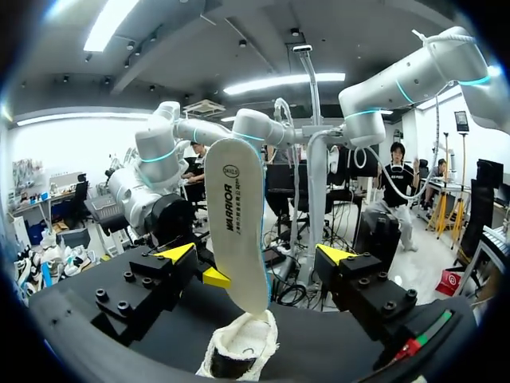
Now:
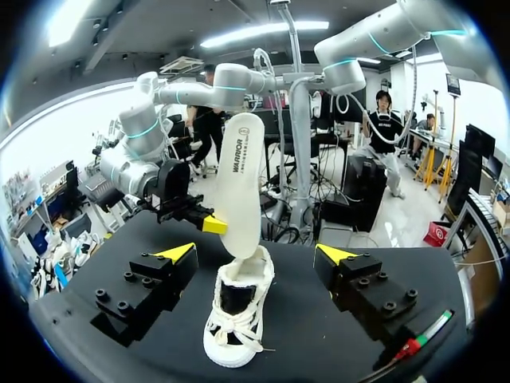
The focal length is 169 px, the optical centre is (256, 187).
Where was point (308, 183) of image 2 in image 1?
[320, 240]
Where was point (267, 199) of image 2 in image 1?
[275, 254]
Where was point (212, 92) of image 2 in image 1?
[230, 138]
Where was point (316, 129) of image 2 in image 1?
[332, 185]
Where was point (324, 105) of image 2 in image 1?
[341, 160]
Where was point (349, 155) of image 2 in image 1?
[362, 212]
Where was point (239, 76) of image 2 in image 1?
[259, 125]
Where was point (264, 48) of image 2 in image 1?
[285, 99]
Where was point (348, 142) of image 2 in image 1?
[362, 198]
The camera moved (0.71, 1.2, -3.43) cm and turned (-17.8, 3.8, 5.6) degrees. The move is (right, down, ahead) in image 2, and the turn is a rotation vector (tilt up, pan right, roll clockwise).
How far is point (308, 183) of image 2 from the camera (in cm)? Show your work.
Match in image 1: (320, 240)
Lens distortion: too large to triangulate
Estimated depth: about 112.9 cm
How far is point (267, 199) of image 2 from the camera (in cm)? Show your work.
Match in image 1: (275, 254)
Lens distortion: small
Corrected for the turn = (275, 254) rotated by (17.8, -3.8, -5.6) degrees = (266, 197)
Parallax in y = 197 - 199 = -2 px, too small to triangulate
Estimated depth: about 131.3 cm
